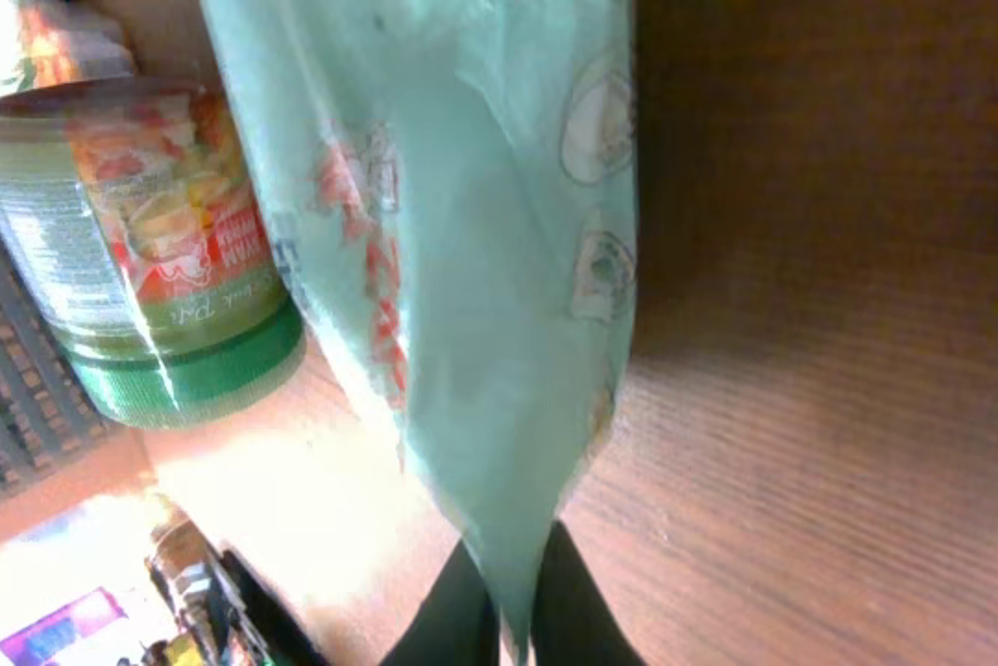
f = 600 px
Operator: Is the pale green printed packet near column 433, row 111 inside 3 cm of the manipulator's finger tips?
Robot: Nope
